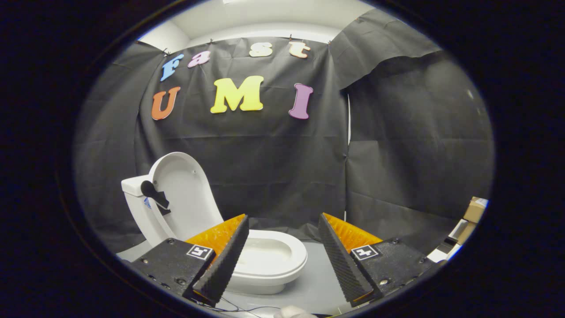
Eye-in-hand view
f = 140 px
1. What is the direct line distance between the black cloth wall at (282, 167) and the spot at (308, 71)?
0.905 meters
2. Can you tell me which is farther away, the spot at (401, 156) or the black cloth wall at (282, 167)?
the black cloth wall at (282, 167)
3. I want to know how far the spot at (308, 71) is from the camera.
0.902 meters
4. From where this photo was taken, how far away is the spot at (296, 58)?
0.868 meters
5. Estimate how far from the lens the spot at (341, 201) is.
0.967 meters
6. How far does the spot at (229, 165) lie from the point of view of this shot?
0.996 meters
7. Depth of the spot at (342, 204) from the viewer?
0.968 meters
